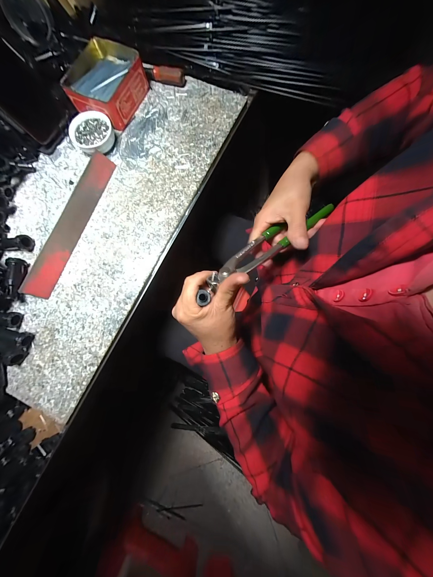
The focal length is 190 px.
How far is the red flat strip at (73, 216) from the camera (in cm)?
31.8
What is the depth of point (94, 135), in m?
0.331
